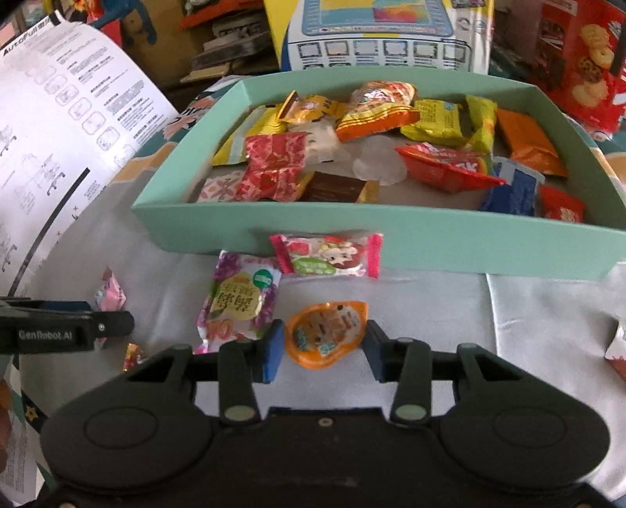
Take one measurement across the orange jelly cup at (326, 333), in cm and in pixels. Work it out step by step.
Real size ≈ 3.3 cm
Edges: (323, 303), (330, 365)
Size in pixels = √((330 − 323)² + (365 − 303)²) = 62 px
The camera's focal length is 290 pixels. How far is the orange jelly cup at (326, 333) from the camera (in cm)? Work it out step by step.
Distance = focal length × real size ÷ size in pixels = 290 × 3.3 ÷ 62 = 15.4 cm
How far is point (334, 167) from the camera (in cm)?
26.1
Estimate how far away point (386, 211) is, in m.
0.152
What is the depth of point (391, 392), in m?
0.148
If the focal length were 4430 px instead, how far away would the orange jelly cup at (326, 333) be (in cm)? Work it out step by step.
Distance = focal length × real size ÷ size in pixels = 4430 × 3.3 ÷ 62 = 235.8 cm
